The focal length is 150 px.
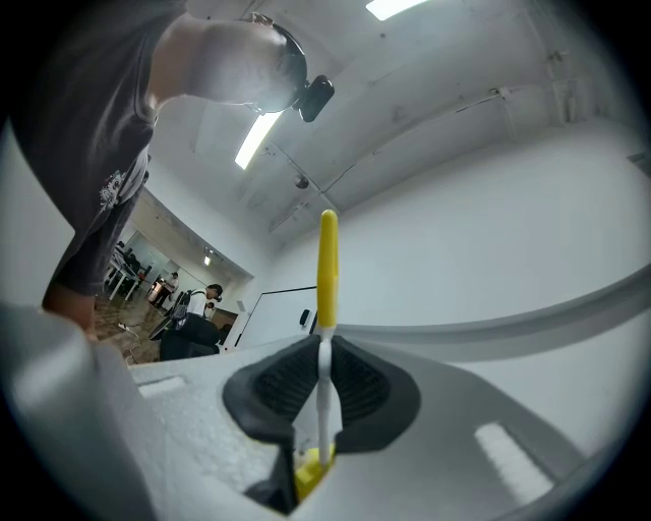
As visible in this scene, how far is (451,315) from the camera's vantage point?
0.604 metres

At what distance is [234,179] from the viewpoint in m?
2.518

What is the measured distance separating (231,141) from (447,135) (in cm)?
300.8

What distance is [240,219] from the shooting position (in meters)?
2.989

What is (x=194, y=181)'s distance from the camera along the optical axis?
8.309 feet

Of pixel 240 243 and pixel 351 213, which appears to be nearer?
pixel 351 213

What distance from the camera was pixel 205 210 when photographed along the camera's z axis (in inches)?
102.59

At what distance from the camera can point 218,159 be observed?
2.233 m

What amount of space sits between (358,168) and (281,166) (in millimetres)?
1167

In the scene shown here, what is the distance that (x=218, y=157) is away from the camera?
2200mm

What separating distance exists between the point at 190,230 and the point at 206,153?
1.524 metres

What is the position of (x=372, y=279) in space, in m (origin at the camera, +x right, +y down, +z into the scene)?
(0.352, 0.148, 1.112)

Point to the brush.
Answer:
(326, 266)

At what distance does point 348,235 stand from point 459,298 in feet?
4.257

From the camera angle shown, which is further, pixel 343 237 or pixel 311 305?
pixel 343 237

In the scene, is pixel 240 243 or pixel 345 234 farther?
pixel 240 243

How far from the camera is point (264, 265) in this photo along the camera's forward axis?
3055 mm

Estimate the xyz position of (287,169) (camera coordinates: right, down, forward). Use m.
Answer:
(-0.574, -1.357, 2.095)
